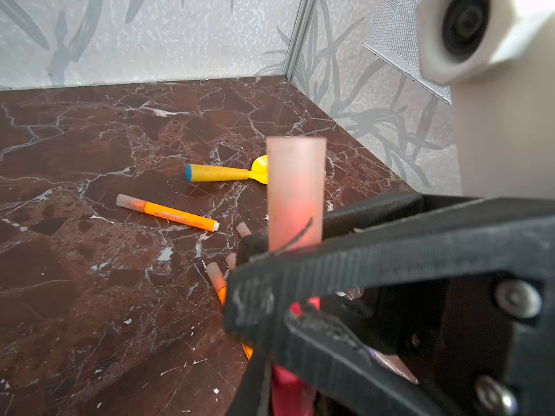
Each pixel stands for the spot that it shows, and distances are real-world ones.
Operator: how far is it point (17, 29) to point (129, 235)
Robot: Around 37.1 centimetres.
Operator: Point (49, 374) is how far from the camera?
Robot: Around 22.3 centimetres.
Operator: From where this photo was taken, how far away is point (129, 235)?
Robot: Around 31.6 centimetres.
Operator: Find the depth of point (167, 152).
Robot: Around 41.9 centimetres.
